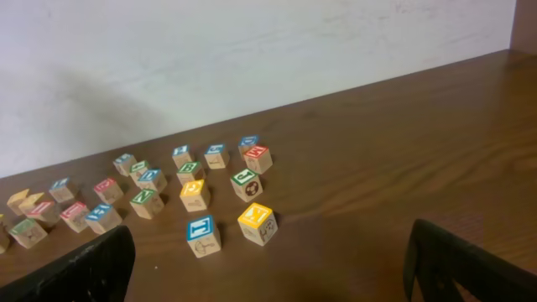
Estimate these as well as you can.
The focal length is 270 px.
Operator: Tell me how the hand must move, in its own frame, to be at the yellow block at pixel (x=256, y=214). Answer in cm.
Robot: 1.2 cm to the left, 11.9 cm down, 17.3 cm forward.
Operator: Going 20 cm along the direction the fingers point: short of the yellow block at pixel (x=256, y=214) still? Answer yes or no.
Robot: No.
